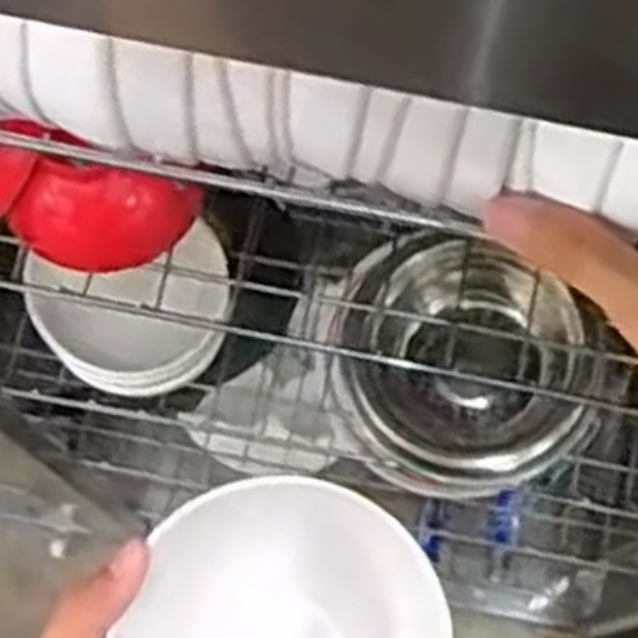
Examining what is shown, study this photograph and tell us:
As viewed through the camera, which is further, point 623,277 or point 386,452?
point 386,452

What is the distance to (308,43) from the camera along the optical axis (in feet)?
0.554

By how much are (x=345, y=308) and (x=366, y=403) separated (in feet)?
0.230

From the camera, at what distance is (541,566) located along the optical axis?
133.6 centimetres

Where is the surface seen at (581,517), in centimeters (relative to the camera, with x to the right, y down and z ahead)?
(28.0, 21.1, 123.6)

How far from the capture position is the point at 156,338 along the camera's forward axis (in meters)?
0.771

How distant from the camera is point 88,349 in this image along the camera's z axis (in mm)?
766

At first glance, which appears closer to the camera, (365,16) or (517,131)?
(365,16)

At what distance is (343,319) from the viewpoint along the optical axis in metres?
0.764

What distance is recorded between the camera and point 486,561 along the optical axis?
1328 millimetres

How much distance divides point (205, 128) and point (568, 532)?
3.273 ft

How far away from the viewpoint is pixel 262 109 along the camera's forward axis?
36.7 cm

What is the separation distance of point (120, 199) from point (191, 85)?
9.39 inches

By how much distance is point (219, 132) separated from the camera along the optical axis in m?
0.376

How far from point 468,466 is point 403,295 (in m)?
0.125

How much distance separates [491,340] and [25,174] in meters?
0.338

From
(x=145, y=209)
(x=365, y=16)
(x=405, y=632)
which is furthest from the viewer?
(x=145, y=209)

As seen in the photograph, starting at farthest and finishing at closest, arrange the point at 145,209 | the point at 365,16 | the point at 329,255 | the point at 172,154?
the point at 329,255, the point at 145,209, the point at 172,154, the point at 365,16

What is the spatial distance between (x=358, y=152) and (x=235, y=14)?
209mm

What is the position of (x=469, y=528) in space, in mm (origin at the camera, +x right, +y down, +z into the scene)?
(170, 235, 1309)

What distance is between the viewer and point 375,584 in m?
0.448

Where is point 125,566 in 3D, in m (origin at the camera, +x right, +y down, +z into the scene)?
(-0.067, 0.086, 0.408)
